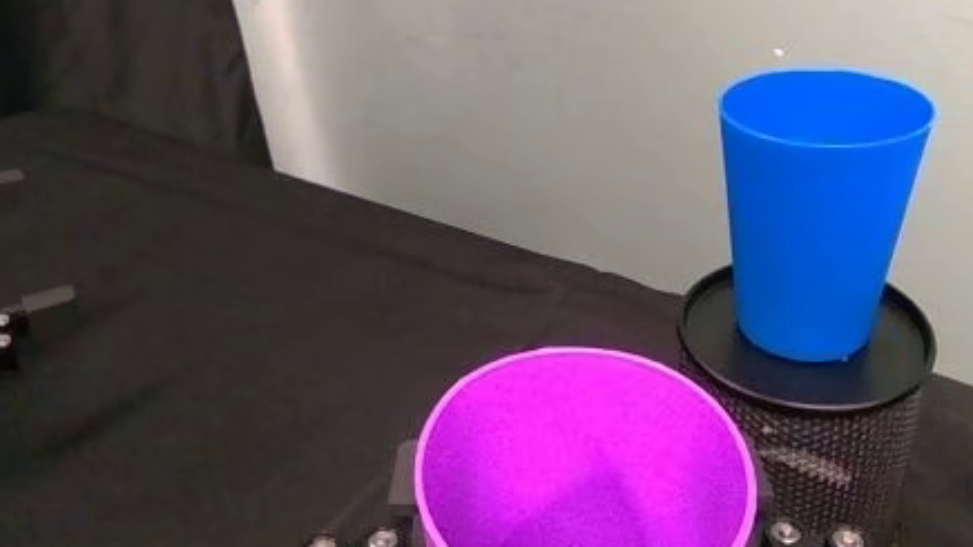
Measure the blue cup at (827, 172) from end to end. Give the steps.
Physical size ≈ 9.5 cm
Edge pixels: (827, 70), (827, 360)
Size in the image = 360 - 70 = 290 px
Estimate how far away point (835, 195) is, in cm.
24.8
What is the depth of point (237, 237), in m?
0.572
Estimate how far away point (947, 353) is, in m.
0.730
